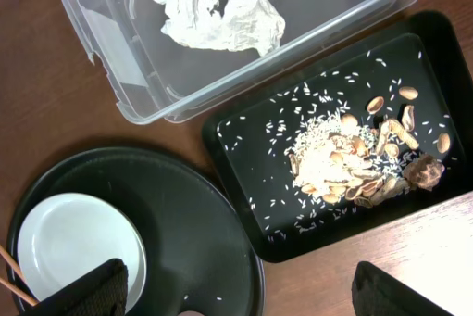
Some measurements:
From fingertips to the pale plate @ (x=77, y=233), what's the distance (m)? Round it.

about 0.39 meters

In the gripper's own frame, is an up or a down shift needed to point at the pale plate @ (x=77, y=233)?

down

